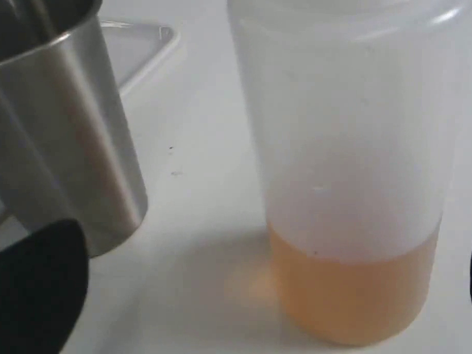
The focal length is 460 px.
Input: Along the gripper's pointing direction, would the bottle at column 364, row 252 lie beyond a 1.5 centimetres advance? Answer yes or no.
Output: yes
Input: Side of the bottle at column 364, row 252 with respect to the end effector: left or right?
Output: right
